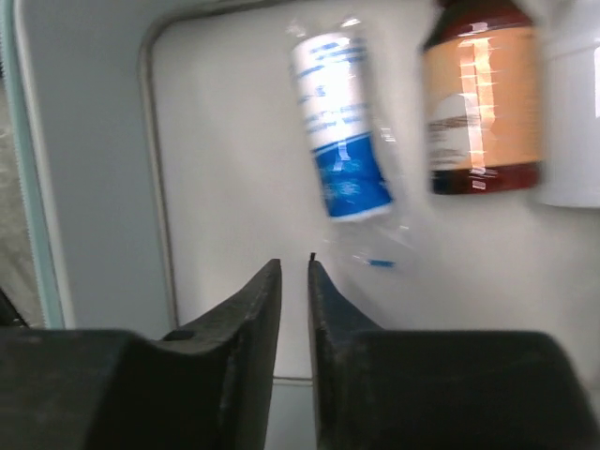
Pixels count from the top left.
Judging by depth only, is pixel [524, 35] nearer to the viewer than pixel [322, 245]?
yes
How far is pixel [527, 85] from where the picture was taken? Give it in centimetres.
approximately 13.5cm
What distance separates pixel [548, 181] from the camera? Give it in centimetres.
approximately 14.6cm
Let me know the depth of pixel [576, 22]. Give it in centimetres.
approximately 13.3cm
Is pixel [399, 344] at a shallower depth than pixel [89, 139]?
yes
Distance between pixel [322, 245] and pixel [576, 22] please
Give it in centimetres.
approximately 14.0cm
